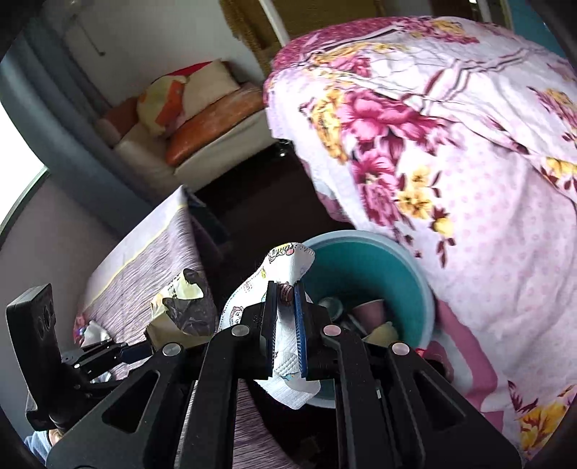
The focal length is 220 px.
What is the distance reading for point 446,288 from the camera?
0.156m

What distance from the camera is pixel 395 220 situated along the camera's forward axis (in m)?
0.237

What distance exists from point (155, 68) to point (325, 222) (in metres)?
1.599

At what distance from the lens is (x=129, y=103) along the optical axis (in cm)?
103.3

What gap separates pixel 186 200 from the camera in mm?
436

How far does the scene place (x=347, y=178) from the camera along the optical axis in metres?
0.339

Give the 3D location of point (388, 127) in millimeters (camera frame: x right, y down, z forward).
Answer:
(120, -122, 217)

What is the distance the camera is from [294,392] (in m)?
0.104

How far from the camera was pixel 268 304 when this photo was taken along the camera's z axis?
9.8 centimetres

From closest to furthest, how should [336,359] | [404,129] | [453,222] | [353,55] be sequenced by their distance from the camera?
[336,359] → [453,222] → [404,129] → [353,55]

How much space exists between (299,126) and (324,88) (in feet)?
0.357

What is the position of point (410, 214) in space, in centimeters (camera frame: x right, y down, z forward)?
(12.6, -1.8, 20.0)

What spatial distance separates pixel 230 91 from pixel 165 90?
18.29 inches

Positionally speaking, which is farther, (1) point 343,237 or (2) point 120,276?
(2) point 120,276

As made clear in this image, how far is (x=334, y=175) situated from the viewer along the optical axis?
38.6cm

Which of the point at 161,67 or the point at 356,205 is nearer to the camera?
the point at 356,205

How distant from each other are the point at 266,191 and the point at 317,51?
796mm

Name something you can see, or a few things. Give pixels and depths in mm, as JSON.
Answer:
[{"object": "teal bin", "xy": [397, 267], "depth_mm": 273}, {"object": "printed mask", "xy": [285, 274], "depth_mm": 123}]
